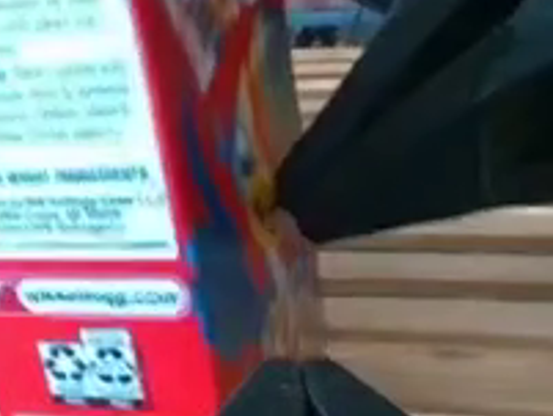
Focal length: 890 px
Distance of the surface at [119, 100] from the lens, in inches? Tell me briefly. -> The surface at [119, 100] sits about 4.9 in away.
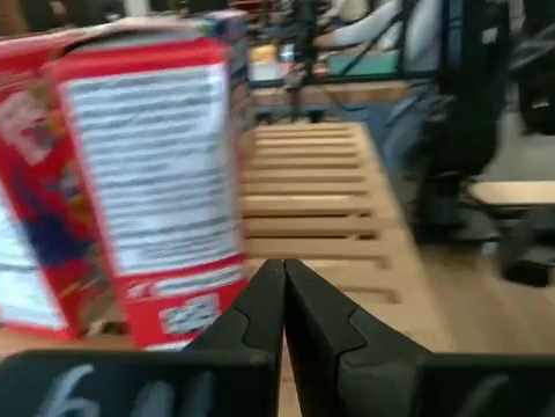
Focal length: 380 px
Distance of the surface at [168, 126] from the lens, in inches? Tell me briefly. -> The surface at [168, 126] sits about 3.9 in away.
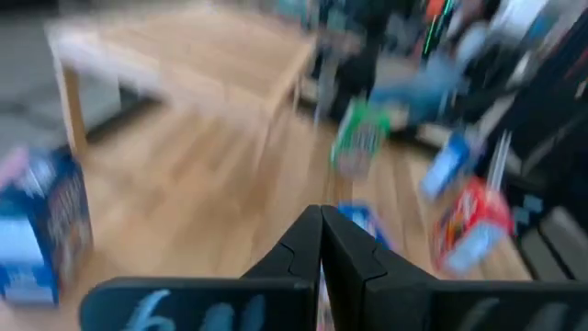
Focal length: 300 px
Distance of the surface at [361, 171] from the lens, in inches? Tell me briefly. -> The surface at [361, 171] sits about 22.7 in away.
